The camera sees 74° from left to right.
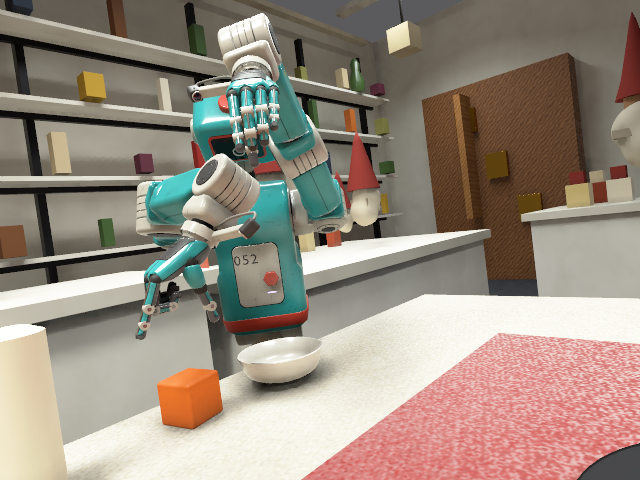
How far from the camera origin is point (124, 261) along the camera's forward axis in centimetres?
357.8

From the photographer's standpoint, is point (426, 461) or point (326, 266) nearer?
point (426, 461)

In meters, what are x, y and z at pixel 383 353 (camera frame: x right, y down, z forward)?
(0.095, 0.169, 0.638)

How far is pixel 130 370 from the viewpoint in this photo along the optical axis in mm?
1530

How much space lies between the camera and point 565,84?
15.144ft

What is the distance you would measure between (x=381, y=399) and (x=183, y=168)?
12.802ft

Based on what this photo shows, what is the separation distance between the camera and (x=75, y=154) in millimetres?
3358

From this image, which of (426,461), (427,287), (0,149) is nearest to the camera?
(426,461)

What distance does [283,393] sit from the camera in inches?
20.95

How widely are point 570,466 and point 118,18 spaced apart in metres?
3.727

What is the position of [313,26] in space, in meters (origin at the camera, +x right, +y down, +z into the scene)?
(-0.077, -2.531, 5.077)

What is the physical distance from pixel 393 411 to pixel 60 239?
11.390 feet

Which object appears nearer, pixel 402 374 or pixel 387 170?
pixel 402 374

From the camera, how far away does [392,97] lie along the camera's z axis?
6.389 meters

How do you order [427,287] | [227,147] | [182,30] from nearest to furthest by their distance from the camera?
[227,147] < [427,287] < [182,30]

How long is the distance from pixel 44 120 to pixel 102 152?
59.3 centimetres

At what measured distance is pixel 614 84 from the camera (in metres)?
4.572

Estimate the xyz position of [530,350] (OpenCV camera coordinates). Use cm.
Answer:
(27.5, 14.5, 56.0)

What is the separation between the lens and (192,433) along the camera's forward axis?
454mm

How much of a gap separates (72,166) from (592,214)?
391.8 cm

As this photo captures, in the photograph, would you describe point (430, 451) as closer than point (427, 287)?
Yes

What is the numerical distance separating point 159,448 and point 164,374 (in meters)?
1.300

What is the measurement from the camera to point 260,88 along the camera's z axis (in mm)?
400
